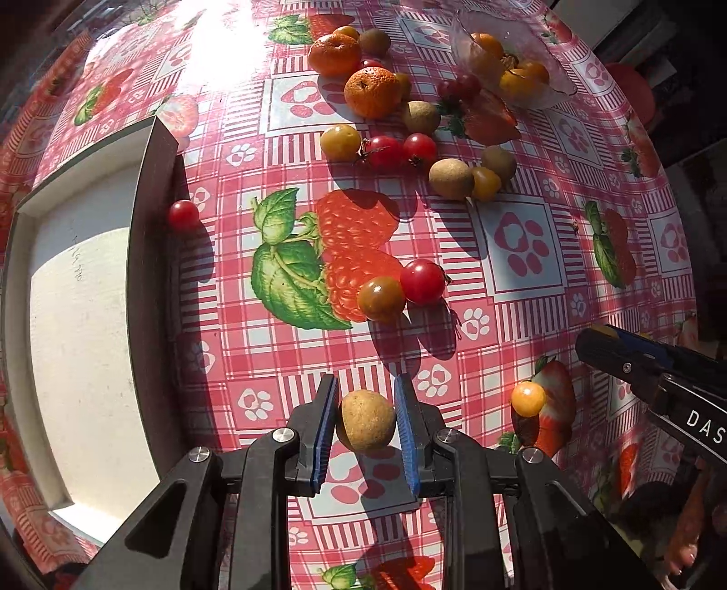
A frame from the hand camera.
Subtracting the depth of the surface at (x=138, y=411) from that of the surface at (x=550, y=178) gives 0.080 metres.
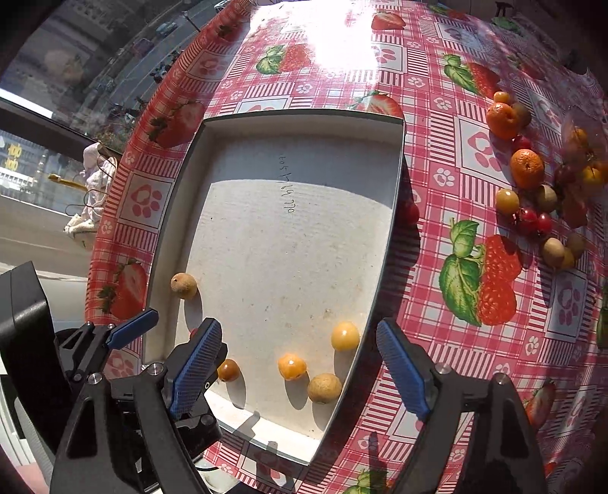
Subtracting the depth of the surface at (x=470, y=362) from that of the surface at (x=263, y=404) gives 0.048 metres.
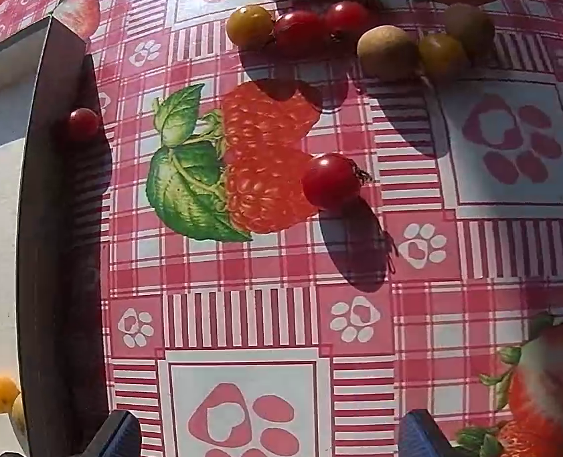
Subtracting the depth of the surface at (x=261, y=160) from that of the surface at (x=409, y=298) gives -0.025 metres.
